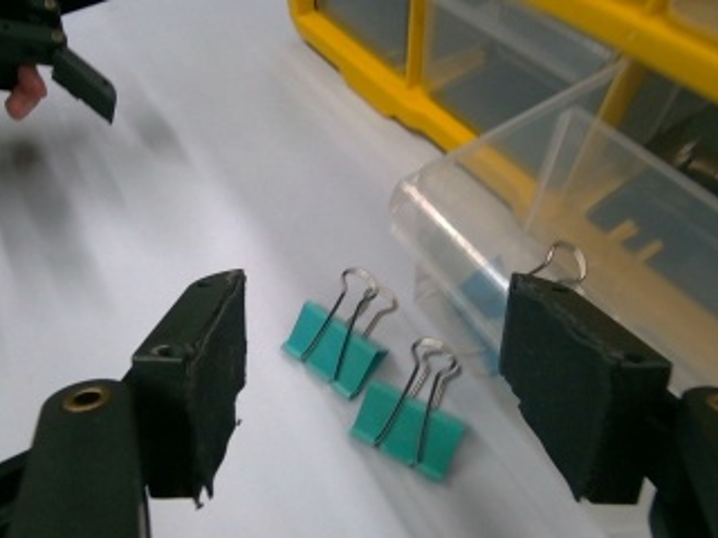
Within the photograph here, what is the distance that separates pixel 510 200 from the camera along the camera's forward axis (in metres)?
0.208

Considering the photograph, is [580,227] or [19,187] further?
[19,187]

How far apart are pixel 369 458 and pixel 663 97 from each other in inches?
7.70

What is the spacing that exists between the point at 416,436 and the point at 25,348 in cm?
19.9

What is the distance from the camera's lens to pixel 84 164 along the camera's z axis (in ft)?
1.022

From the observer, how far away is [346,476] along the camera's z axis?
20.3 cm

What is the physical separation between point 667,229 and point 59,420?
0.188 metres

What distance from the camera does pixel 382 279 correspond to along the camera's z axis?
258mm

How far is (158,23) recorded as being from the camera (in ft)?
1.333

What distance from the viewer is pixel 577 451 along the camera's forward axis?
0.079 m

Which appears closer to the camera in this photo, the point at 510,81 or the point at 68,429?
the point at 68,429

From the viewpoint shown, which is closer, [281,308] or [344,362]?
[344,362]

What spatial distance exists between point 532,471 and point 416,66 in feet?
0.741

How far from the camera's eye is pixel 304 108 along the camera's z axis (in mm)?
337

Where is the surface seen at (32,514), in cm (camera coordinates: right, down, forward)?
(-3.3, 2.5, 4.6)

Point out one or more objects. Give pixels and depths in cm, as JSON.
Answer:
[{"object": "pulled-out drawer", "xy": [571, 211], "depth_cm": 21.1}, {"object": "clips", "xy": [337, 341], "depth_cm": 21.9}]

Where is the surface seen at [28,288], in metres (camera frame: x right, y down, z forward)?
(-0.184, 0.011, 0.258)

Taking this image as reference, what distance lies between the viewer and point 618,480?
76mm
